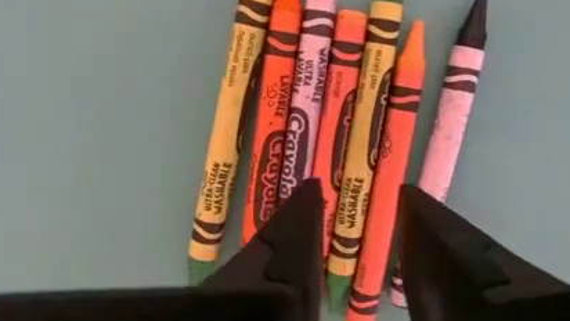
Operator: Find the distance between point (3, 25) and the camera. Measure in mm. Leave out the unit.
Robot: 123
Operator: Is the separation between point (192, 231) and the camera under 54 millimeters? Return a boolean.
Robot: false
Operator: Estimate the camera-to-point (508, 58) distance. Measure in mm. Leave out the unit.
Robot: 119
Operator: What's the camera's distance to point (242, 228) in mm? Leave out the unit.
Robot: 131
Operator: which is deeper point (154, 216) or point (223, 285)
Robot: point (154, 216)
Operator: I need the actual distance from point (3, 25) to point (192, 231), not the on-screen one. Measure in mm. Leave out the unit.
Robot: 75
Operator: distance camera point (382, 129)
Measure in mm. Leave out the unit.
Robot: 121
